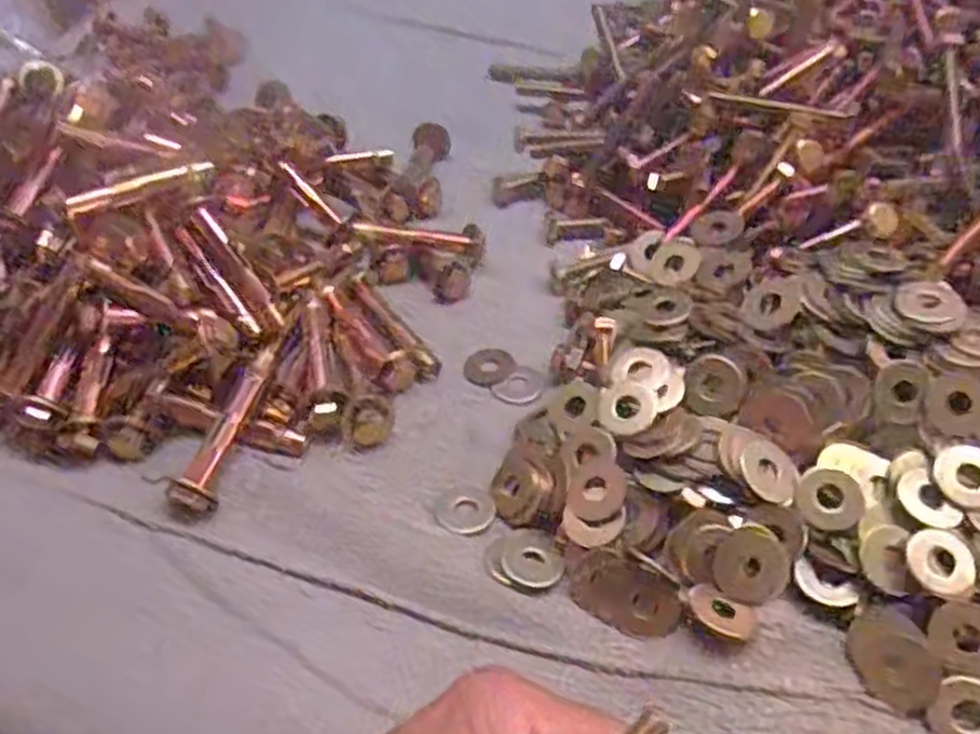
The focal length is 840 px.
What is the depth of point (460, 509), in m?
0.30
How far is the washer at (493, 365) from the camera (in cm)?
35.0
